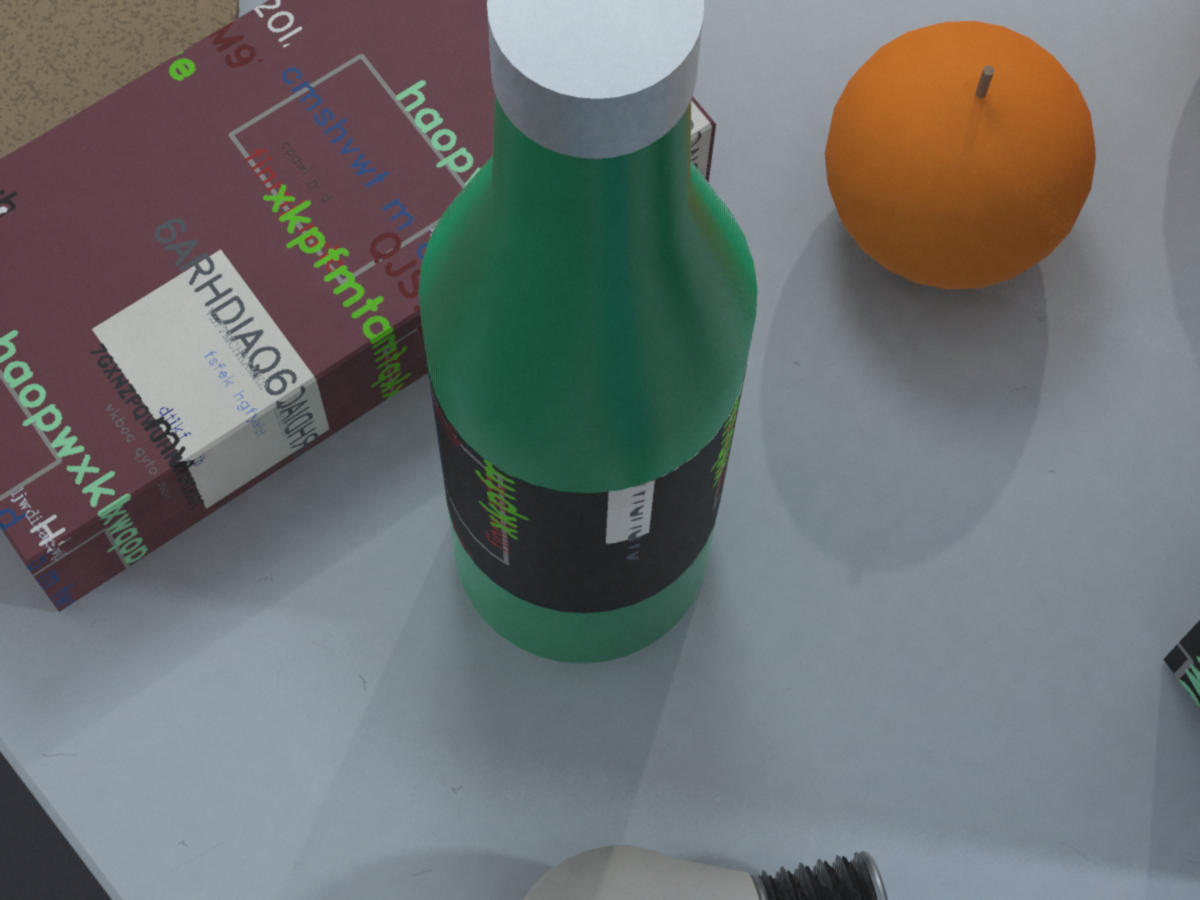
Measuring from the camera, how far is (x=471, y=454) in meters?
0.413

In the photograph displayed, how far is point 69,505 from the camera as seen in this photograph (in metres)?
0.488

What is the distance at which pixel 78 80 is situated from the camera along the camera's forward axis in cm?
56.2

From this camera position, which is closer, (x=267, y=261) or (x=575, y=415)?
(x=575, y=415)

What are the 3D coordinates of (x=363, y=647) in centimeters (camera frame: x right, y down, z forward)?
(-5.4, 4.5, 51.5)

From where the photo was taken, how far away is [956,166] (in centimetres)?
50.1

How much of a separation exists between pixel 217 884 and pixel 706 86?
231 mm

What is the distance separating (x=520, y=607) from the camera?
1.589 ft

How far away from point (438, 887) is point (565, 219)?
0.679 feet

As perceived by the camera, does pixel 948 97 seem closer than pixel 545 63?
No

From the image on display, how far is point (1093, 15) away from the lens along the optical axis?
578 millimetres

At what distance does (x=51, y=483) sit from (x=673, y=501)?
0.488ft

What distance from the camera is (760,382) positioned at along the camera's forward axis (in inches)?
21.26

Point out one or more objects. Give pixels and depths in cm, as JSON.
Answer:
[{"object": "bottle", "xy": [587, 333], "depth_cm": 36.4}]

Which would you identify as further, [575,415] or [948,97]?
[948,97]

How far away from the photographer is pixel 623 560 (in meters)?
0.447

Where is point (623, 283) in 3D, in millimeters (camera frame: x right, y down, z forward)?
(4, -26, 356)

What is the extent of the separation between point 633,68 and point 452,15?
0.780 feet
